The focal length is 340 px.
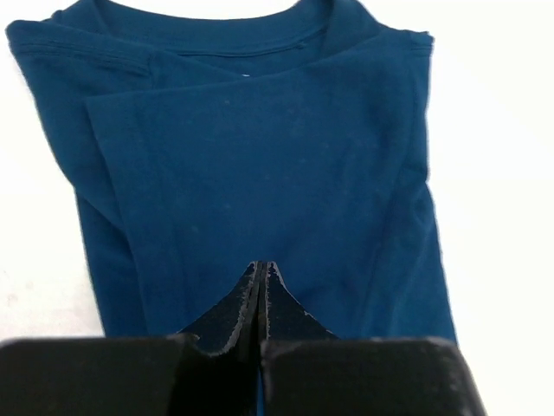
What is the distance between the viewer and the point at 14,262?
0.182 m

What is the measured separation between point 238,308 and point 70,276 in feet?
0.470

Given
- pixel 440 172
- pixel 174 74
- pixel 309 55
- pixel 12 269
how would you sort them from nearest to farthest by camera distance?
pixel 12 269 → pixel 174 74 → pixel 309 55 → pixel 440 172

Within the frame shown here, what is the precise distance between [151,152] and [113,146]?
0.069 ft

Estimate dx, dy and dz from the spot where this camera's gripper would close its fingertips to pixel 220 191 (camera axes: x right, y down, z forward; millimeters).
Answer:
(-30, -36, 59)

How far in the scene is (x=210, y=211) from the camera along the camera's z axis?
0.675ft

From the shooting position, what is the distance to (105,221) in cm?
19.3

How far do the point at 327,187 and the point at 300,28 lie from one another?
0.377ft

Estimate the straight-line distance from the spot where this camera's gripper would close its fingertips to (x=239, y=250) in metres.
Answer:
0.061

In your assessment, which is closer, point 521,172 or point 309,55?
point 309,55

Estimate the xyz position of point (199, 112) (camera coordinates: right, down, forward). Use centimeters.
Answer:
(-5.2, -6.1, 21.0)

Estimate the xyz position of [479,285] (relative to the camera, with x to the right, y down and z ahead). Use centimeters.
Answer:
(15.4, 5.8, 26.0)

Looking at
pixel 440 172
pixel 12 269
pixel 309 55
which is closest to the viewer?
pixel 12 269

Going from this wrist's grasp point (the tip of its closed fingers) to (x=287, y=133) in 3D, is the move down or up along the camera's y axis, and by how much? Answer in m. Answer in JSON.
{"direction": "up", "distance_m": 0.074}

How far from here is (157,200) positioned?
19.9 centimetres

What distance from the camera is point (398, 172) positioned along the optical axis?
8.95 inches

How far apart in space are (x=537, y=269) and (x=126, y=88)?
0.337 m

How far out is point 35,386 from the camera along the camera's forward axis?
0.030 meters

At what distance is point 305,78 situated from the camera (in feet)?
0.747

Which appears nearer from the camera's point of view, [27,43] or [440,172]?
[27,43]

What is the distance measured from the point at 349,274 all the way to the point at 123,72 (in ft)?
0.604

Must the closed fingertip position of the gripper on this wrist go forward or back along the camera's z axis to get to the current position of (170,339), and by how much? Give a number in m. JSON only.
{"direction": "back", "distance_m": 0.114}

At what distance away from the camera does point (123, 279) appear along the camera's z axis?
192 millimetres

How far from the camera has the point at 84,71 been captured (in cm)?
19.3

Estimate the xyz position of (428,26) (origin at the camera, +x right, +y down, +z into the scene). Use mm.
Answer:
(119, -151, 273)

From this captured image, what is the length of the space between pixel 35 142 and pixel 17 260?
0.067m

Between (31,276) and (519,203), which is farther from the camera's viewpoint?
(519,203)
